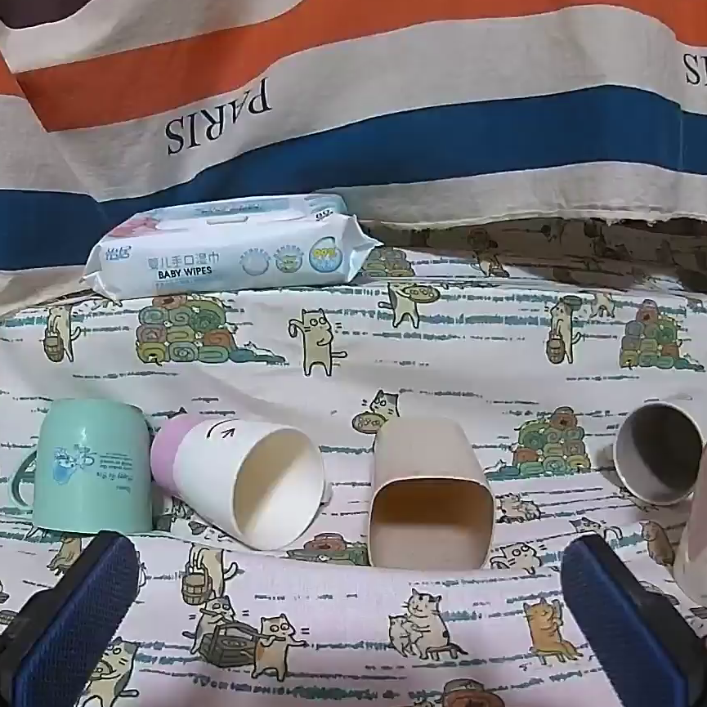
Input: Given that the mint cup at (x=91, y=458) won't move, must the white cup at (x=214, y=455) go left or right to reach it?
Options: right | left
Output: left
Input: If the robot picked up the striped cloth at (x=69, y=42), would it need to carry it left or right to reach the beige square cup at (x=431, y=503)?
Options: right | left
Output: right
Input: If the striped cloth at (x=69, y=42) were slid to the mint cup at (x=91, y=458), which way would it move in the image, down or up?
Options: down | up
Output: down
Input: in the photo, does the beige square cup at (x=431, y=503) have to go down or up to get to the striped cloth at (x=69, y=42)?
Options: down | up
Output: up
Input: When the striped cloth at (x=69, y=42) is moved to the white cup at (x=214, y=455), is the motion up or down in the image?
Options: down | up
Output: down
